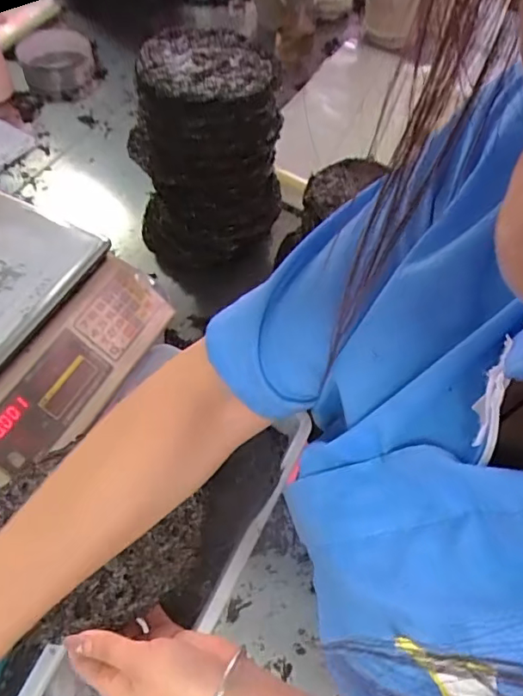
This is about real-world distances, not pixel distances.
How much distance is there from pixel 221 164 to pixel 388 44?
1.119 meters

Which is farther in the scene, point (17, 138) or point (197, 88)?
point (17, 138)

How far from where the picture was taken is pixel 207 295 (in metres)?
1.081

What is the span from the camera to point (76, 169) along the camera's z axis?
1184 mm

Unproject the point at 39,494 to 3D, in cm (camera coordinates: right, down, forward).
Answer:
(-13.6, 9.0, 33.4)

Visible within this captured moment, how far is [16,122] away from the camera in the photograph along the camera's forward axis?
1.216 m

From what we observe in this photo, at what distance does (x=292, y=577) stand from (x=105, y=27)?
53.18 inches

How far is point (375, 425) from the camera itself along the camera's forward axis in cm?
28.4

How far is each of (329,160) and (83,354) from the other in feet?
3.081

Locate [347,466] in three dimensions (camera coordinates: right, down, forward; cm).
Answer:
(4.9, 6.7, 31.0)

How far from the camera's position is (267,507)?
0.741 metres

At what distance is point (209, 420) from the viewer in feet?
1.178

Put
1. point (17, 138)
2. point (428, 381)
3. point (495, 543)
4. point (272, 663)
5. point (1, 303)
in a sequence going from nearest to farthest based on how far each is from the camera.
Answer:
point (495, 543) → point (428, 381) → point (1, 303) → point (272, 663) → point (17, 138)

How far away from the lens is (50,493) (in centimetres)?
33.5

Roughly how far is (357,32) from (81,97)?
1.068 metres

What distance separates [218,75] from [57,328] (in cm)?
43.5

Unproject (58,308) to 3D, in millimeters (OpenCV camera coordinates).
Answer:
(-260, -51, 698)

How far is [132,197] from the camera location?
126.3 cm

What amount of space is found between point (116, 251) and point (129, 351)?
41.0 cm

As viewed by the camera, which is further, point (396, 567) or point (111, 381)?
point (111, 381)

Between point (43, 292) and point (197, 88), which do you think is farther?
point (197, 88)

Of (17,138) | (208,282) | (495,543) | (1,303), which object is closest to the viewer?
(495,543)

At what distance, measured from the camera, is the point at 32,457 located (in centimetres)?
66.0
